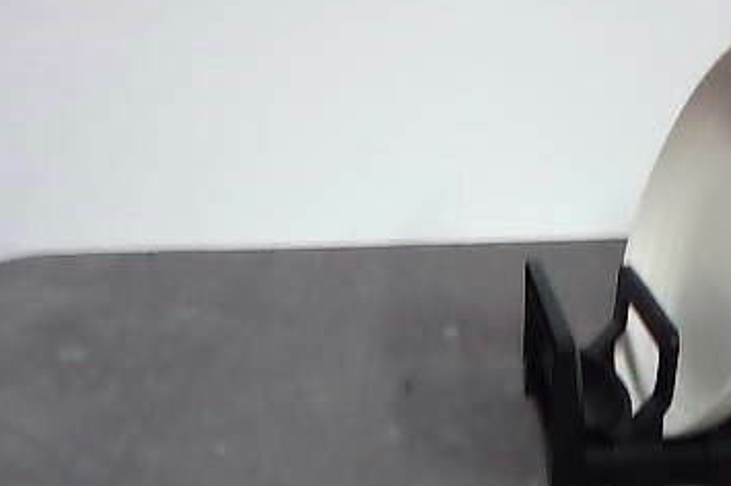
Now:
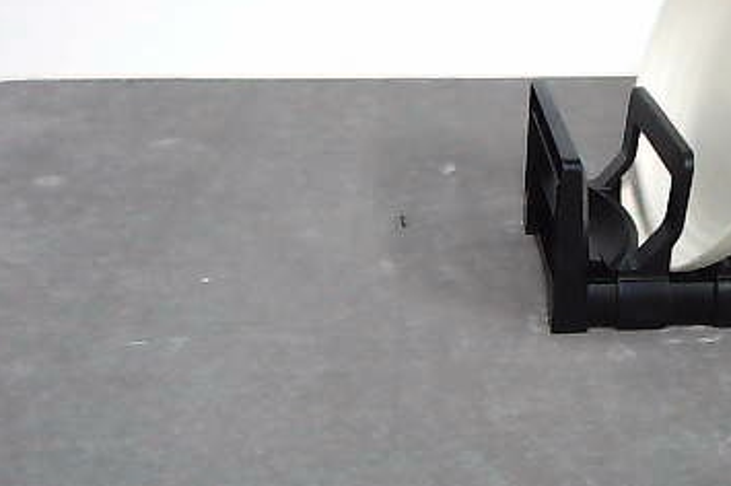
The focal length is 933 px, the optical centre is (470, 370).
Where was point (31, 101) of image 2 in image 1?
[58, 275]
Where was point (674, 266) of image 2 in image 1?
[666, 434]
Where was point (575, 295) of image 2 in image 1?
[573, 461]
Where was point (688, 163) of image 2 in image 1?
[674, 340]
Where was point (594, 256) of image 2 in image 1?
[589, 422]
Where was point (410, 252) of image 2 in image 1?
[416, 418]
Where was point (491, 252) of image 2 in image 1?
[492, 416]
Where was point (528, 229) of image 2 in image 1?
[526, 393]
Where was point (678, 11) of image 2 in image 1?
[660, 193]
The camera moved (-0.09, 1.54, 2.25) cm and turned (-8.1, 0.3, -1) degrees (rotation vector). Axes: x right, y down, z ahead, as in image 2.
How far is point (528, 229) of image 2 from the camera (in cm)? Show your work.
Match in image 1: (526, 393)
Lens distortion: small
Corrected for the turn = (526, 393) rotated by (8.1, -0.3, 1) degrees = (522, 262)
Shift in y = 262 - 229 = 33 px
Pixels from centre = 262 - 370 = -108 px
Depth = (focal length * move down - pixels from centre * move ahead) / shift = (933 * 1.54 - (-108) * 2.25) / 33 = (1436.82 - (-243)) / 33 = 1679.82 / 33 = 50.9 cm
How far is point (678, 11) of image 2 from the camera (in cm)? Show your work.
Match in image 1: (660, 193)
Lens distortion: small
Corrected for the turn = (660, 193) rotated by (8.1, -0.3, 1) degrees = (666, 55)
Shift in y = 55 - 11 = 44 px
Pixels from centre = 55 - 370 = -315 px
Depth = (focal length * move down - pixels from centre * move ahead) / shift = (933 * 1.54 - (-315) * 2.25) / 44 = (1436.82 - (-708.75)) / 44 = 2145.57 / 44 = 48.8 cm
